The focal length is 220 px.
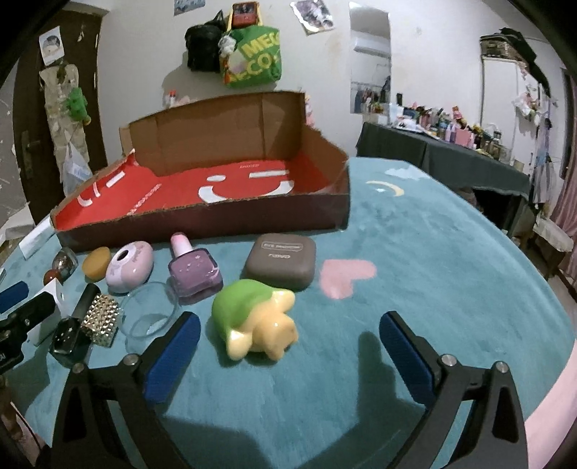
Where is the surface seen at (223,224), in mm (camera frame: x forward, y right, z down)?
(189, -58, -23)

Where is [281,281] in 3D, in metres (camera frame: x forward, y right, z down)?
(0.146, -0.005, 0.021)

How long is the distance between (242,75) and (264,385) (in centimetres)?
129.5

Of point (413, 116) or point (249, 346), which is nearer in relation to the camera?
point (249, 346)

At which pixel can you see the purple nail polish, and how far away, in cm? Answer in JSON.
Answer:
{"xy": [193, 272], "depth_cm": 14.0}

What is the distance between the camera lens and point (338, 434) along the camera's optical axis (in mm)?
74

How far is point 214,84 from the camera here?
988mm

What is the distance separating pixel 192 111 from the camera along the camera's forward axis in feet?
1.061

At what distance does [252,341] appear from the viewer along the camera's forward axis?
0.101m

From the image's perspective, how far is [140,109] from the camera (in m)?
0.978

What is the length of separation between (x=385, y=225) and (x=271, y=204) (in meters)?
0.123

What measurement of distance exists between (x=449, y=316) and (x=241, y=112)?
421mm

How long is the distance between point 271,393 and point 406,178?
0.405m

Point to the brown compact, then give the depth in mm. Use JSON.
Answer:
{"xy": [281, 265], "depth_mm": 146}

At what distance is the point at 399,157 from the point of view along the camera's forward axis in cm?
90.9

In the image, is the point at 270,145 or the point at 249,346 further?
the point at 270,145

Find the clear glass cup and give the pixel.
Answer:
(150, 318)

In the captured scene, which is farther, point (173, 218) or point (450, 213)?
point (450, 213)

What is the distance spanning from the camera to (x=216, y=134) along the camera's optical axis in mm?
360

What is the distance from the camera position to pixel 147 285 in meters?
0.151
